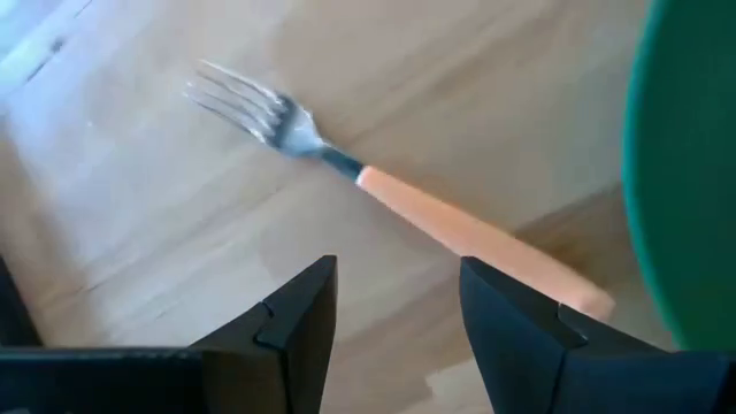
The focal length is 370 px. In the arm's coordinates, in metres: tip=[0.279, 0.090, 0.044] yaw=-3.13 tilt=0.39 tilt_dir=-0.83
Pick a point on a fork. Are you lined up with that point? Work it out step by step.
Fork: at (261, 109)
Spot straight below the gripper: (429, 246)
Offset right in the image ≈ -0.082 m
Offset up in the image ≈ 0.064 m
Image right, in the arm's axes = (cos(yaw), sin(yaw)) = (cos(-3.13), sin(-3.13)) = (-1.000, -0.012)
Image up, in the arm's axes = (-sin(yaw), cos(yaw)) = (0.012, -1.000)
Move = offset right × image right + offset up × image up = -0.082 × (-1.000, -0.012) + 0.064 × (0.012, -1.000) = (0.083, -0.063) m
Goal = tip + move = (0.279, 0.090) + (0.083, -0.063) = (0.362, 0.027) m
Length of the move = √(0.083² + (-0.063)²) = 0.104 m
Lined up (within 0.02 m)? 0.104 ≥ 0.02, so no
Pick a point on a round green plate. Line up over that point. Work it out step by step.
Round green plate: at (681, 120)
Spot straight below the gripper: (429, 246)
Offset right in the image ≈ 0.090 m
Offset up in the image ≈ 0.049 m
Image right, in the arm's axes = (cos(yaw), sin(yaw)) = (cos(-3.13), sin(-3.13)) = (-1.000, -0.012)
Image up, in the arm's axes = (-sin(yaw), cos(yaw)) = (0.012, -1.000)
Move = offset right × image right + offset up × image up = 0.090 × (-1.000, -0.012) + 0.049 × (0.012, -1.000) = (-0.089, -0.050) m
Goal = tip + move = (0.279, 0.090) + (-0.089, -0.050) = (0.190, 0.040) m
Length of the move = √((-0.089)² + (-0.050)²) = 0.102 m
Lined up to begin with (within 0.02 m)? 0.102 ≥ 0.02, so no
